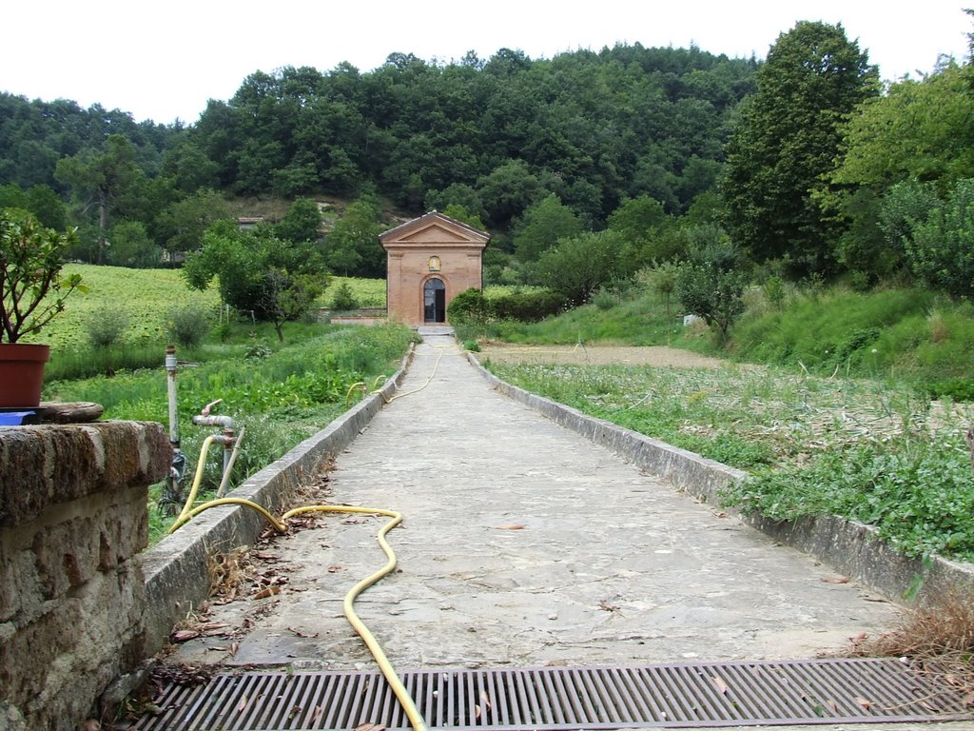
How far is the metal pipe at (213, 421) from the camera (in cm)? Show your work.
Edges: (192, 418), (235, 423)
Real span ≈ 32.4 cm
Span in pixels = √((235 - 192)² + (423 - 418)²) = 43 px
Focal length ≈ 820 px
Depth = focal length · real span / span in pixels = 820 · 32.4 / 43 = 617.9 cm
